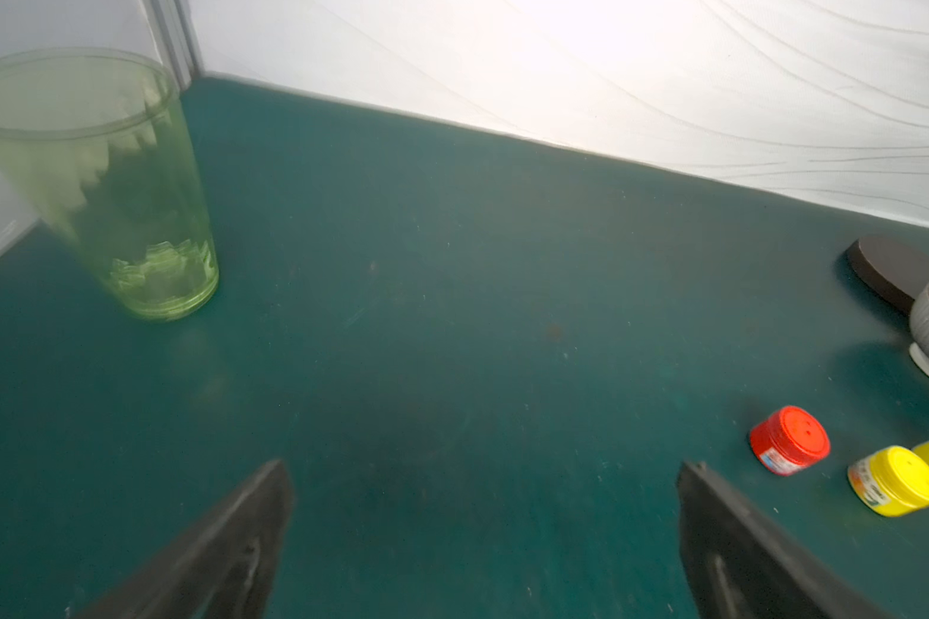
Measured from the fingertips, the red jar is 26.1 cm away.
